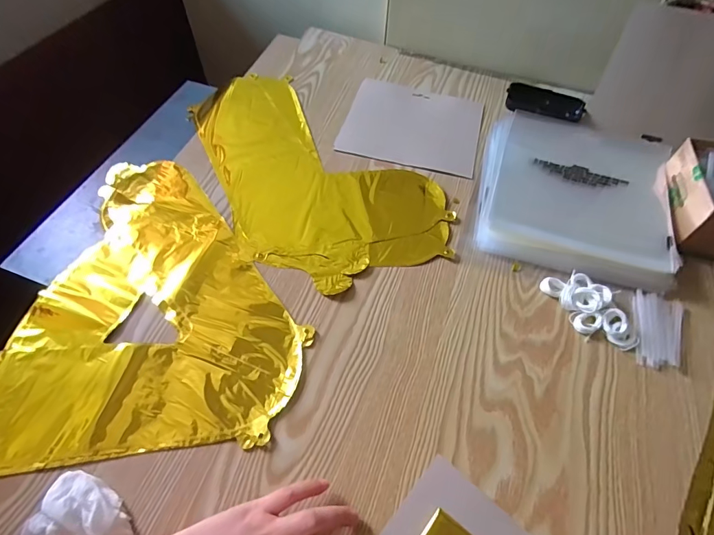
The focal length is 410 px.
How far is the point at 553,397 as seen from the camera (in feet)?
1.323

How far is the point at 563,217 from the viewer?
0.506 m

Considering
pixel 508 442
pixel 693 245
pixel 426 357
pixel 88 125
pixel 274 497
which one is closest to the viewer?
pixel 274 497

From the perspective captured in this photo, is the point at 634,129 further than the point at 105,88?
No

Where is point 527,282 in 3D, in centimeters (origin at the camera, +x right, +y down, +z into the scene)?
(19.4, 1.7, 47.5)

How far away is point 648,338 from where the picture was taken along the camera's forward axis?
43.5cm

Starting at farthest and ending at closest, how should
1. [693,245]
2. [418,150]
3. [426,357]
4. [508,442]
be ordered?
[418,150] → [693,245] → [426,357] → [508,442]

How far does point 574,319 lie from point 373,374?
0.225 metres

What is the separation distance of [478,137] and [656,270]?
0.950ft

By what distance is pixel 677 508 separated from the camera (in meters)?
0.355

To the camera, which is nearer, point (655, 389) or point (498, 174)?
point (655, 389)

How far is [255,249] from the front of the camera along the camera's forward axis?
48.2 centimetres

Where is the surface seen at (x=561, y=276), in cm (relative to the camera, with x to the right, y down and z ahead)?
(23.4, 1.0, 48.0)

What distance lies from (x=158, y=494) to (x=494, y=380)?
12.58 inches

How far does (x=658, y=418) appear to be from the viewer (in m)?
0.397

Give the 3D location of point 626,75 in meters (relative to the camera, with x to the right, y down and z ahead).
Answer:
(0.376, -0.270, 0.588)

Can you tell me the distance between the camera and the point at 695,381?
420mm

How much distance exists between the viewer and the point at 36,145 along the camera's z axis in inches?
36.35

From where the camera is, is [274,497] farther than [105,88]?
No

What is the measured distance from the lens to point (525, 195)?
1.709 feet

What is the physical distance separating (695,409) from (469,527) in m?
0.253

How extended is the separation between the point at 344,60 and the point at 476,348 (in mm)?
543

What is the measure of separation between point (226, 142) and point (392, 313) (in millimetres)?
352
